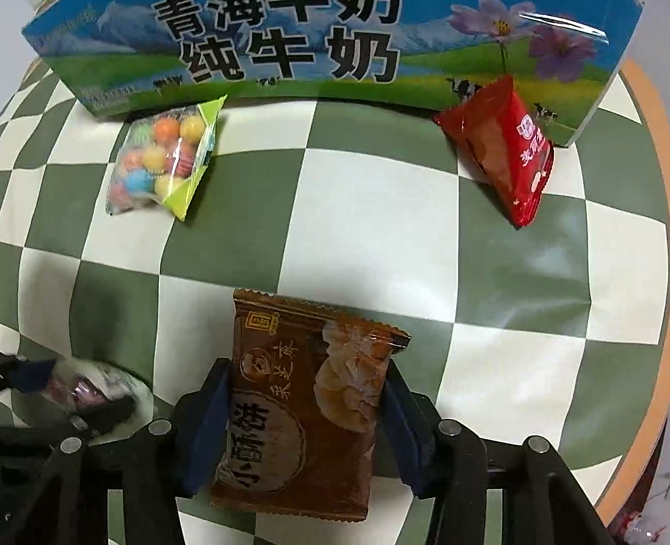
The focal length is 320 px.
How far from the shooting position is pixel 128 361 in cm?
15.6

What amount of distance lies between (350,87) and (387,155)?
1.68 inches

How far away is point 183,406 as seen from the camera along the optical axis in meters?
0.08

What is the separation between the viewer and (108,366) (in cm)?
14.0

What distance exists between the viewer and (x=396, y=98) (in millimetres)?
151

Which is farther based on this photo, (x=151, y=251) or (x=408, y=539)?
(x=151, y=251)

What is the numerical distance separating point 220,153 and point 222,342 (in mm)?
106

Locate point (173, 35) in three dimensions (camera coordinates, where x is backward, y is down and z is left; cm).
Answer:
(-11.5, -12.6, 7.9)

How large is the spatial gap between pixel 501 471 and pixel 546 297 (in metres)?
0.10

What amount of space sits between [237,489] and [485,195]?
0.566ft

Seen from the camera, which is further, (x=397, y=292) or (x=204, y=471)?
(x=397, y=292)

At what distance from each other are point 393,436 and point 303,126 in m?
0.15

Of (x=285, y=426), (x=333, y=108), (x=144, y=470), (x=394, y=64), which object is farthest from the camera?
(x=333, y=108)

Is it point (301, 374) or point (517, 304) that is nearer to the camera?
point (301, 374)

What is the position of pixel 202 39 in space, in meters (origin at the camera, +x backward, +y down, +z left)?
(-0.121, -0.121, 0.064)

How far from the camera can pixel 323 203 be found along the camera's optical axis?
0.15 metres

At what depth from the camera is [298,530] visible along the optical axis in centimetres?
12.4

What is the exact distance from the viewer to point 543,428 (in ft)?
0.40

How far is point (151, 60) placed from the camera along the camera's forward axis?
0.428 ft

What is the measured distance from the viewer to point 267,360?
0.349ft

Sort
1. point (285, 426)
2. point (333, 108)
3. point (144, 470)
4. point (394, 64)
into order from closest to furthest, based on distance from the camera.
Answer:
1. point (144, 470)
2. point (285, 426)
3. point (394, 64)
4. point (333, 108)

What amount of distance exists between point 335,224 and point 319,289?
0.03 m

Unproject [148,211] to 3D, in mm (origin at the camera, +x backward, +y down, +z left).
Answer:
(-171, -39, 115)
